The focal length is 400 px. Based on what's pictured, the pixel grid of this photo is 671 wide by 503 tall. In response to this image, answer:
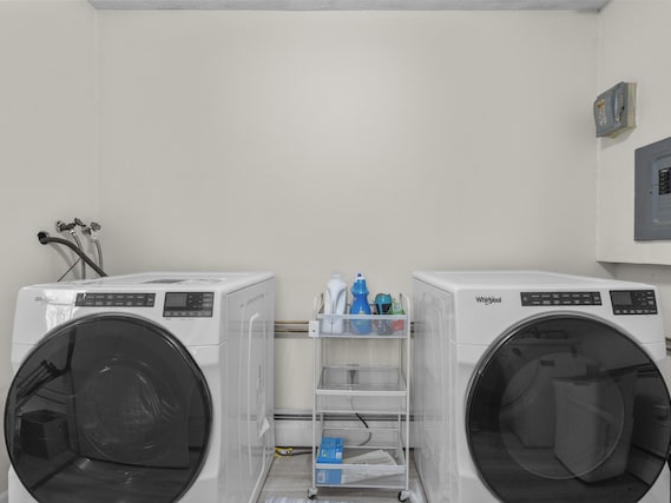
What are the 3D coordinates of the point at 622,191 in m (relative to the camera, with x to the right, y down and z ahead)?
(1.35, -0.28, 1.85)

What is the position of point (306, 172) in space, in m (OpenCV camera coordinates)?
(-0.15, -0.41, 2.08)

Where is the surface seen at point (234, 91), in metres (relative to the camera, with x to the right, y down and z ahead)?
(-0.52, -0.82, 2.09)

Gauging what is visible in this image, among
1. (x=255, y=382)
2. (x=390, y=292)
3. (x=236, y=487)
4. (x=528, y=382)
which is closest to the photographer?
(x=528, y=382)

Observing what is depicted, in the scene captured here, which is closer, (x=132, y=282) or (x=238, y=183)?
(x=132, y=282)

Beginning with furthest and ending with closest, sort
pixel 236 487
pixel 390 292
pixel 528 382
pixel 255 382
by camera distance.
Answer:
pixel 390 292, pixel 255 382, pixel 236 487, pixel 528 382

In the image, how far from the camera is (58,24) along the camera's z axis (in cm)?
189

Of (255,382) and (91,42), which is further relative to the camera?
(91,42)

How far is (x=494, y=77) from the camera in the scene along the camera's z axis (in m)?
2.03

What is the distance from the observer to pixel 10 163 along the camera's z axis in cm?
164

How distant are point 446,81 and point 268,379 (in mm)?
1710

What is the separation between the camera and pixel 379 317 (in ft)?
5.42

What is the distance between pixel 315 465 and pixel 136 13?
7.72ft

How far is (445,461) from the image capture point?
4.35ft

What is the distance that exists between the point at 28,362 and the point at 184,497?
0.63 metres

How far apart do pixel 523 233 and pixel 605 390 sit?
101cm

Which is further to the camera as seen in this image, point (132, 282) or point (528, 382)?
point (132, 282)

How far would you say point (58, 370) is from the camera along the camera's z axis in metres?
1.25

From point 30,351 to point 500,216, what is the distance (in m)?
1.99

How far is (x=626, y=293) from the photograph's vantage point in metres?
1.20

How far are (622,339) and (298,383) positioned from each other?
4.73 feet

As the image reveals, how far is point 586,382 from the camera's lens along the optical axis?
117cm

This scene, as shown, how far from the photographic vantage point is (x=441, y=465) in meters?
1.37
